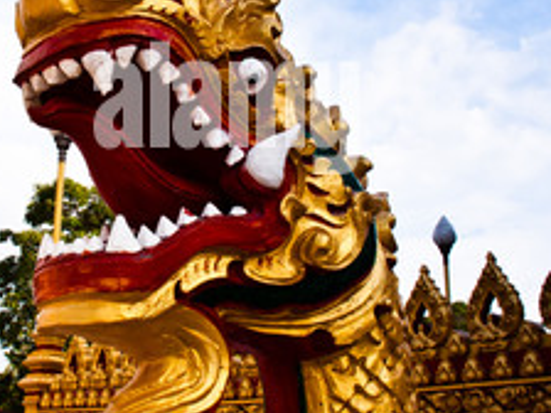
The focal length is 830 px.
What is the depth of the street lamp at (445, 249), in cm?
362.5
